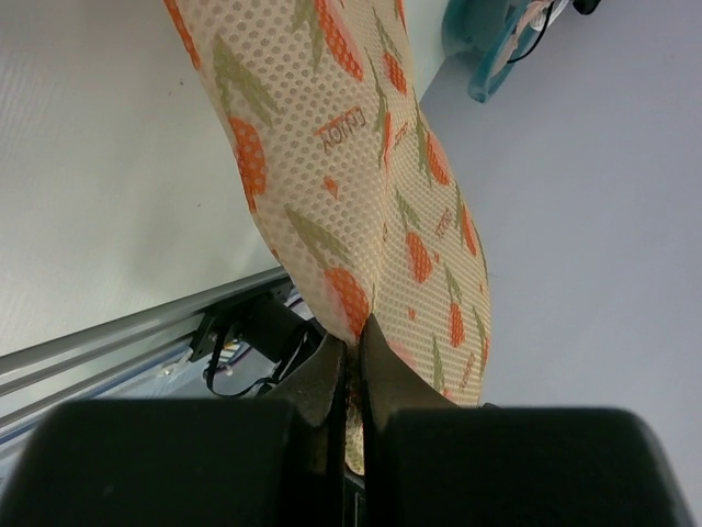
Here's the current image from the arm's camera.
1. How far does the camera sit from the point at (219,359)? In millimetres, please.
518 mm
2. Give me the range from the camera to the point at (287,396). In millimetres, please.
79 mm
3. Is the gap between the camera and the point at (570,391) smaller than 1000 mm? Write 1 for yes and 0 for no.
1
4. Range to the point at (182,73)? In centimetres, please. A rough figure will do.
22 cm
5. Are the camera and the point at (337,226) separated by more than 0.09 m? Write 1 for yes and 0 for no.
1
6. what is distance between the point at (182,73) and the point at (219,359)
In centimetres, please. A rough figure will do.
37 cm
